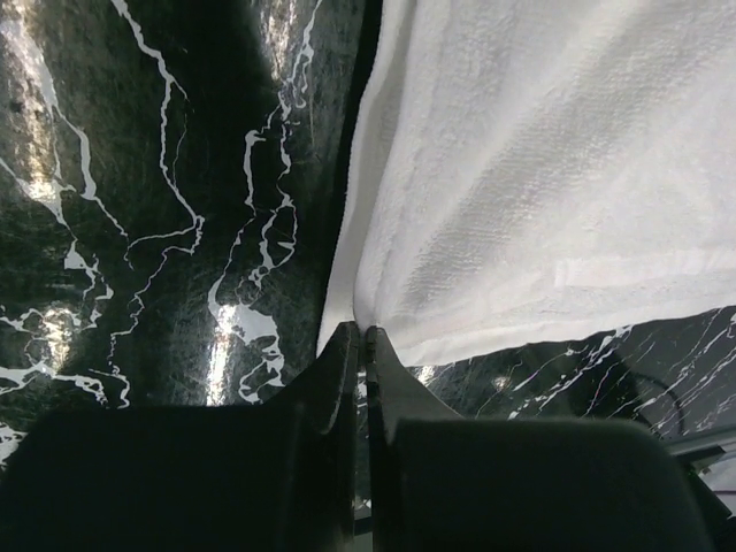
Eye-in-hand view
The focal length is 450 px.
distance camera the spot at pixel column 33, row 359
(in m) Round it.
0.14 metres.

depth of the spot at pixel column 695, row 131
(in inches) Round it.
The spot at pixel column 695, row 131 sits about 7 inches away.

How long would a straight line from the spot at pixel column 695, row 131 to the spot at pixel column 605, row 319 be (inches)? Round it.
Roughly 4 inches.

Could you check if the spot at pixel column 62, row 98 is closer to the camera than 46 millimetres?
no

